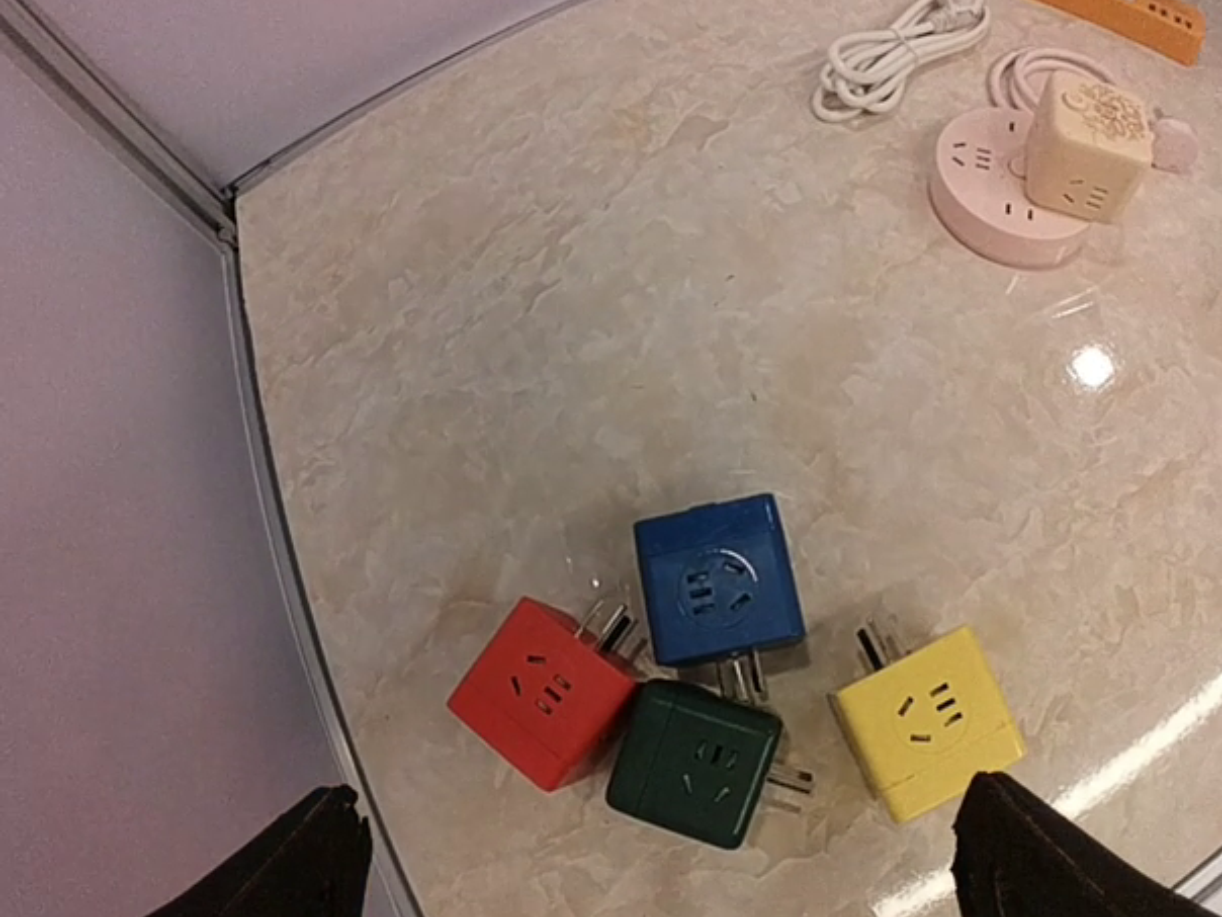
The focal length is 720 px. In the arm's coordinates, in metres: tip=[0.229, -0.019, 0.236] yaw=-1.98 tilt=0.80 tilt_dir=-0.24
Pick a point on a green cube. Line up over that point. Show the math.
Green cube: pixel (690, 772)
Going straight down, the gripper lands at: (737, 756)
Offset right in the image ≈ -0.017 m
Offset up in the image ≈ -0.005 m
Image right, in the arm's axes = (cos(yaw), sin(yaw)) = (cos(-1.98), sin(-1.98)) = (-0.398, -0.917)
Image up, in the arm's axes = (-sin(yaw), cos(yaw)) = (0.917, -0.398)
Move = offset right × image right + offset up × image up = -0.017 × (-0.398, -0.917) + (-0.005) × (0.917, -0.398) = (0.002, 0.018) m
New position = tip + move = (0.229, -0.019) + (0.002, 0.018) = (0.231, -0.001) m
Length of the move = √(0.002² + 0.018²) = 0.018 m
Lined up before moving (within 0.02 m)? 0.018 < 0.02, so yes
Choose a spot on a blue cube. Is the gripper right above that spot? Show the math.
Blue cube: pixel (721, 600)
Going straight down, the gripper lands at: (737, 756)
Offset right in the image ≈ -0.003 m
Offset up in the image ≈ 0.061 m
Image right, in the arm's axes = (cos(yaw), sin(yaw)) = (cos(-1.98), sin(-1.98)) = (-0.398, -0.917)
Image up, in the arm's axes = (-sin(yaw), cos(yaw)) = (0.917, -0.398)
Move = offset right × image right + offset up × image up = -0.003 × (-0.398, -0.917) + 0.061 × (0.917, -0.398) = (0.057, -0.022) m
New position = tip + move = (0.229, -0.019) + (0.057, -0.022) = (0.286, -0.041) m
Length of the move = √(0.057² + (-0.022)²) = 0.061 m
Lined up (within 0.02 m)? 0.061 ≥ 0.02, so no
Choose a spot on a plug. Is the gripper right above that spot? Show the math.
Plug: pixel (547, 695)
Going straight down, the gripper lands at: (737, 756)
Offset right in the image ≈ -0.073 m
Offset up in the image ≈ 0.025 m
Image right, in the arm's axes = (cos(yaw), sin(yaw)) = (cos(-1.98), sin(-1.98)) = (-0.398, -0.917)
Image up, in the arm's axes = (-sin(yaw), cos(yaw)) = (0.917, -0.398)
Move = offset right × image right + offset up × image up = -0.073 × (-0.398, -0.917) + 0.025 × (0.917, -0.398) = (0.052, 0.057) m
New position = tip + move = (0.229, -0.019) + (0.052, 0.057) = (0.281, 0.038) m
Length of the move = √(0.052² + 0.057²) = 0.077 m
Lined up (within 0.02 m)? 0.077 ≥ 0.02, so no
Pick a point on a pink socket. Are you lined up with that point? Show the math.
Pink socket: pixel (982, 205)
Going straight down, the gripper lands at: (737, 756)
Offset right in the image ≈ 0.149 m
Offset up in the image ≈ 0.260 m
Image right, in the arm's axes = (cos(yaw), sin(yaw)) = (cos(-1.98), sin(-1.98)) = (-0.398, -0.917)
Image up, in the arm's axes = (-sin(yaw), cos(yaw)) = (0.917, -0.398)
Move = offset right × image right + offset up × image up = 0.149 × (-0.398, -0.917) + 0.260 × (0.917, -0.398) = (0.179, -0.240) m
New position = tip + move = (0.229, -0.019) + (0.179, -0.240) = (0.408, -0.259) m
Length of the move = √(0.179² + (-0.240)²) = 0.299 m
Lined up (within 0.02 m)? 0.299 ≥ 0.02, so no
